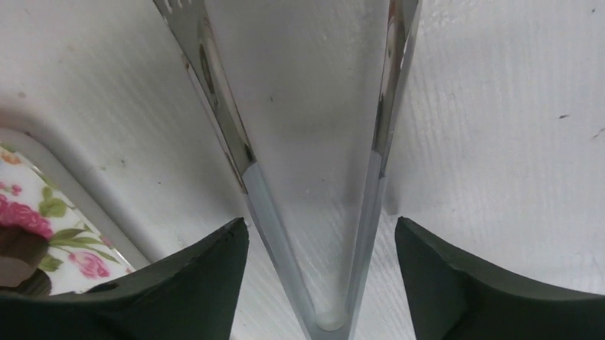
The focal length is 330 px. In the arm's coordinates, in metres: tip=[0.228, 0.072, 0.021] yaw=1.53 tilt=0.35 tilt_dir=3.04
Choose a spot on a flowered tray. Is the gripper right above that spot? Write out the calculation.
Flowered tray: at (82, 263)
Spot straight below the gripper: (321, 217)
Gap right in the image ~ -0.120 m
Gap up in the image ~ -0.024 m
Image right, in the arm's axes = (cos(yaw), sin(yaw)) = (cos(1.53), sin(1.53)) = (0.041, 0.999)
Image up, in the arm's axes = (-sin(yaw), cos(yaw)) = (-0.999, 0.041)
Move = gap right * image right + gap up * image up = -0.120 * (0.041, 0.999) + (-0.024) * (-0.999, 0.041) = (0.019, -0.121) m
New position = tip + move = (0.228, 0.072) + (0.019, -0.121) = (0.247, -0.049) m
Length of the move = sqrt(0.019**2 + (-0.121)**2) = 0.122 m
Lined up (within 0.02 m)? 0.122 >= 0.02, so no
